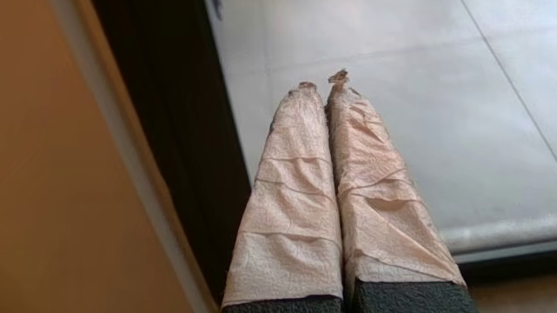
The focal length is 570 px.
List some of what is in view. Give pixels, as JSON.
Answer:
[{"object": "dark stile", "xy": [134, 29]}]

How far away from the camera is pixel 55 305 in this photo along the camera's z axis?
49.2cm

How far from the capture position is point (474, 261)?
887mm

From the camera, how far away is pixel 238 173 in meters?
0.60

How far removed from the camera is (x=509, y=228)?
958 millimetres
